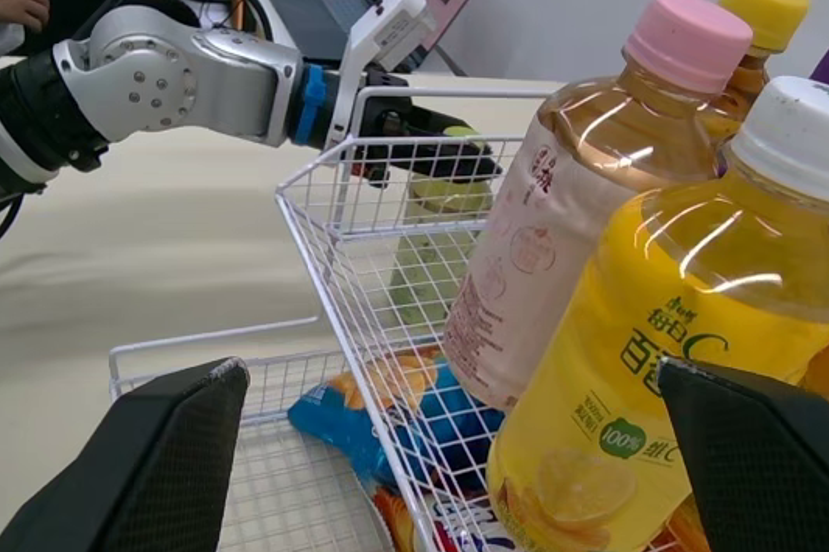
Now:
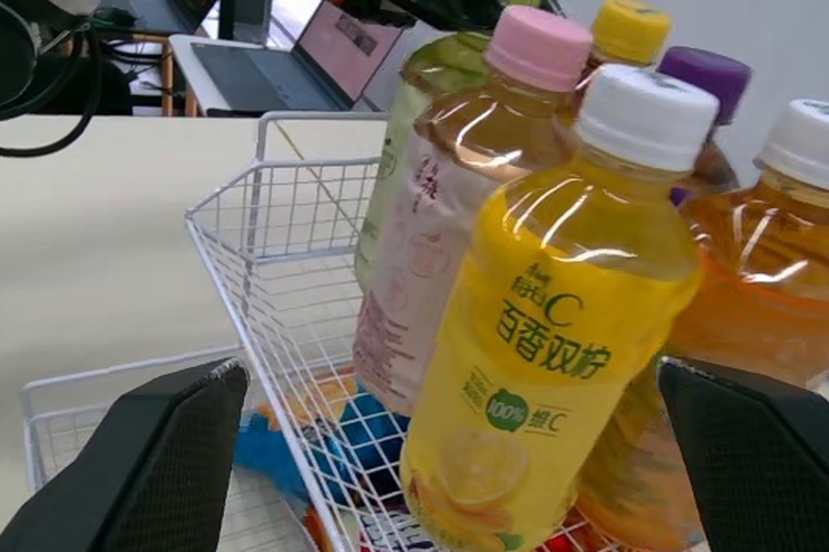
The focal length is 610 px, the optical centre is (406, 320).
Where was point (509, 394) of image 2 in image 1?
[627, 423]
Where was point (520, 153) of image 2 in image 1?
[647, 153]
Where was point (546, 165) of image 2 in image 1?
[681, 172]
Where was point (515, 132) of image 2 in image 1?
[648, 132]
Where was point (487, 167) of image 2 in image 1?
[610, 168]
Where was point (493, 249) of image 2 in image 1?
[625, 271]
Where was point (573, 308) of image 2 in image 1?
[717, 349]
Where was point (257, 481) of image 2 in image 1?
[327, 451]
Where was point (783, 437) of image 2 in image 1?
on the gripper
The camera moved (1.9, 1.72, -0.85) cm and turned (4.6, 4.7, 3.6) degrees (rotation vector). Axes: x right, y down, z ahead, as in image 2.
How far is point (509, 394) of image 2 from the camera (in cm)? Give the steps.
Match in image 1: (627, 423)
Lens distortion: small
Corrected for the turn = (627, 423) rotated by (-4.6, -4.7, -3.6) degrees = (582, 458)
Shift in x = 582 − 509 = 73 px
Pixels from centre = 582 − 406 = 176 px
Depth = (focal length × move right − pixels from centre × move ahead) / shift = (610 × 1.9 − 176 × (-0.85)) / 73 = (1159 − (-149.6)) / 73 = 1308.6 / 73 = 17.9 cm
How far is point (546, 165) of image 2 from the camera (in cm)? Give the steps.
Match in image 1: (681, 172)
Lens distortion: small
Corrected for the turn = (681, 172) rotated by (-4.6, -4.7, -3.6) degrees = (611, 212)
Shift in x = 611 − 546 = 65 px
Pixels from centre = 611 − 406 = 205 px
Depth = (focal length × move right − pixels from centre × move ahead) / shift = (610 × 1.9 − 205 × (-0.85)) / 65 = (1159 − (-174.25)) / 65 = 1333.25 / 65 = 20.5 cm
